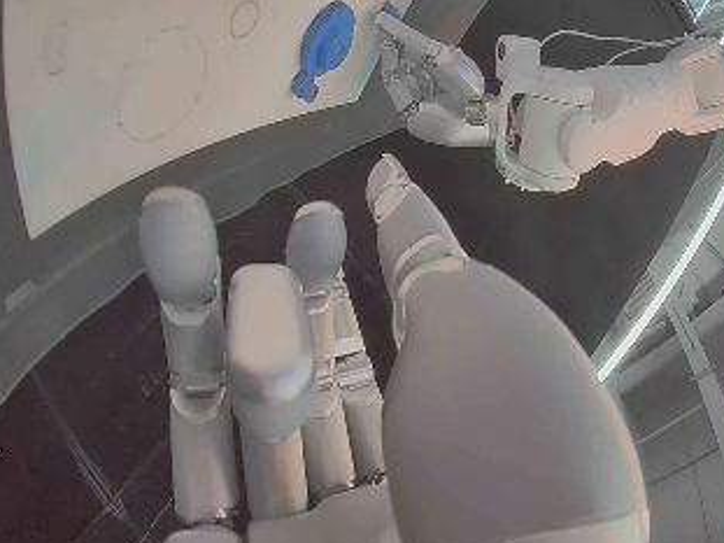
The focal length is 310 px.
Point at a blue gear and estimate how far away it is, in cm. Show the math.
Location: (329, 33)
Endpoints: (310, 75), (346, 2)
Apparent span = sqrt((346 - 310)^2 + (75 - 2)^2) = 81 px
Actual span: about 6.2 cm
Depth = focal length * actual span / apparent span = 310 * 6.2 / 81 = 23.7 cm
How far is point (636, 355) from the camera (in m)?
2.133
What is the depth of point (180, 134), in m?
0.172
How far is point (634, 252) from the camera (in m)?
1.067
